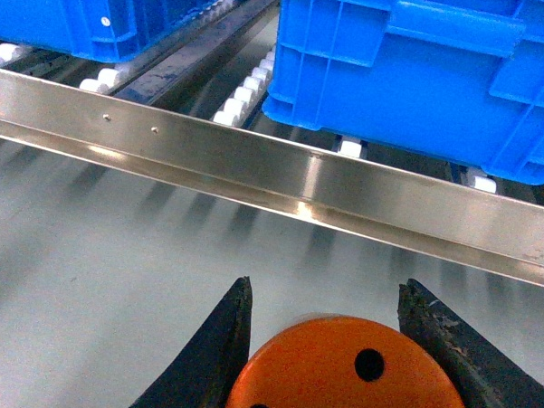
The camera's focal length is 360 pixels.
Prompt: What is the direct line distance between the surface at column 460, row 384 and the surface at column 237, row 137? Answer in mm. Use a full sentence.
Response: The real-world distance between the surface at column 460, row 384 and the surface at column 237, row 137 is approximately 326 millimeters.

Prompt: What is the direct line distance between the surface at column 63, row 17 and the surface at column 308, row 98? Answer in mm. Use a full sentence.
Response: The real-world distance between the surface at column 63, row 17 and the surface at column 308, row 98 is approximately 324 millimeters.

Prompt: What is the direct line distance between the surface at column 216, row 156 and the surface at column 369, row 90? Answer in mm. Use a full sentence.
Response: The real-world distance between the surface at column 216, row 156 and the surface at column 369, row 90 is approximately 168 millimeters.

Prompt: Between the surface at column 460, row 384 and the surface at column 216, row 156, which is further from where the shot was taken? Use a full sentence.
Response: Checking the surface at column 216, row 156 against the surface at column 460, row 384, the farther from the camera turns out to be the surface at column 216, row 156.

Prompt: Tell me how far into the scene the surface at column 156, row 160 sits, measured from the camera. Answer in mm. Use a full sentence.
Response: Along the camera's viewing axis, the surface at column 156, row 160 is 412 millimeters out.

